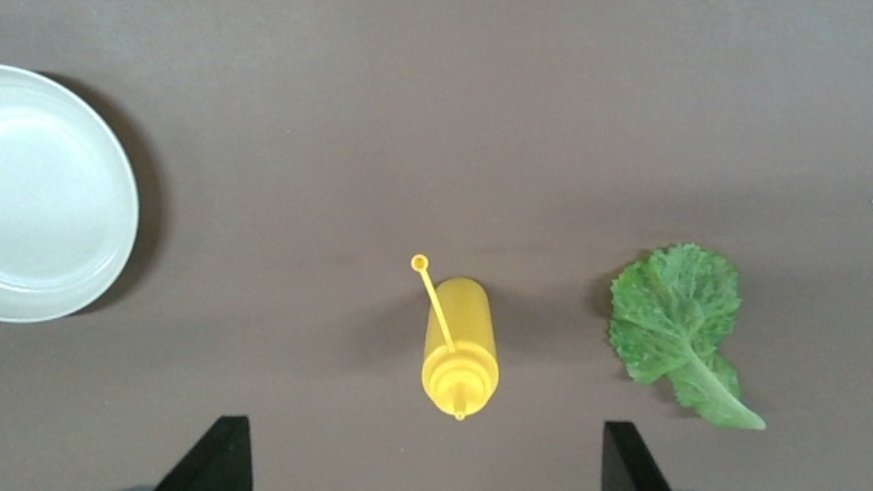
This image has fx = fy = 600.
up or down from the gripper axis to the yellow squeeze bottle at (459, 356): down
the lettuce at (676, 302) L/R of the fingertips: right
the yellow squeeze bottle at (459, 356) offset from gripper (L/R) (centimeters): right: 0.5
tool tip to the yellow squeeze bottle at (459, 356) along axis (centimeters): 19.5
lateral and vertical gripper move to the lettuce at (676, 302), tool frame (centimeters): right: 18.2, then down: 4.9
